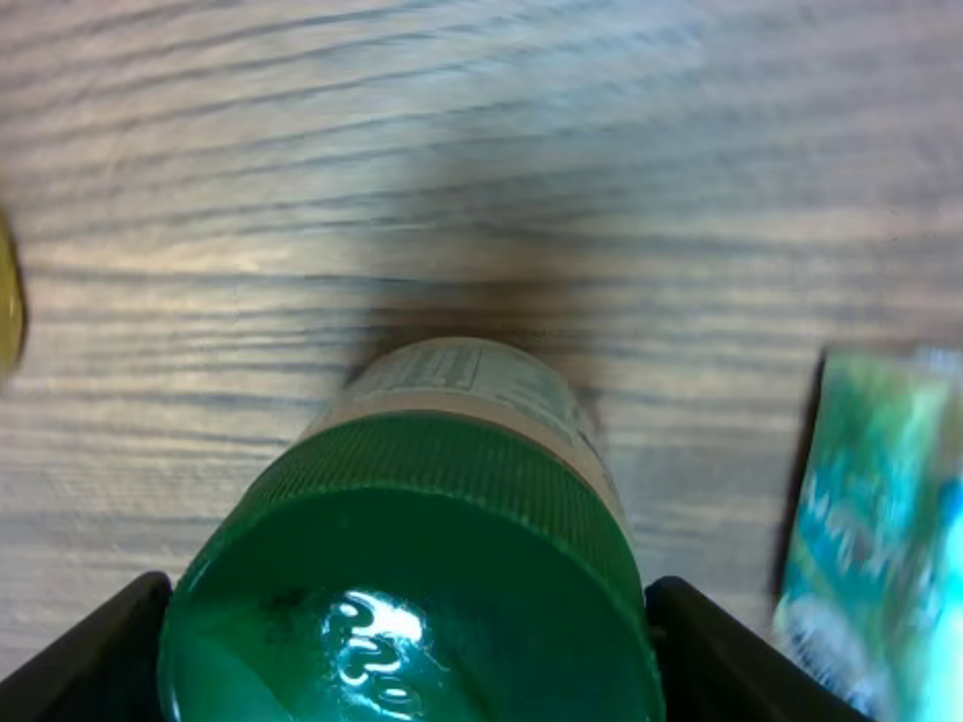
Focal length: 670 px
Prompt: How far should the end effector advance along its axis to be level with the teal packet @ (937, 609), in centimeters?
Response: ~1.2 centimeters

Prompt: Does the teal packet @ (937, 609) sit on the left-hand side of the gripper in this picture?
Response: No

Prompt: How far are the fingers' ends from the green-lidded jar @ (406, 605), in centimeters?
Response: ~1.7 centimeters

